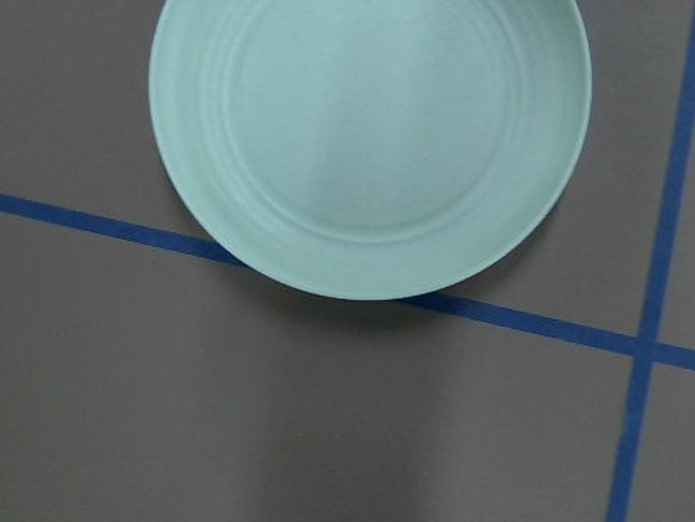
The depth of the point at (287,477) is 14.8in.
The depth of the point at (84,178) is 15.6in.
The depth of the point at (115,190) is 15.5in.
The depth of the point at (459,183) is 14.4in.
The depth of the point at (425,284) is 13.7in.
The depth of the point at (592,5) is 14.4in.
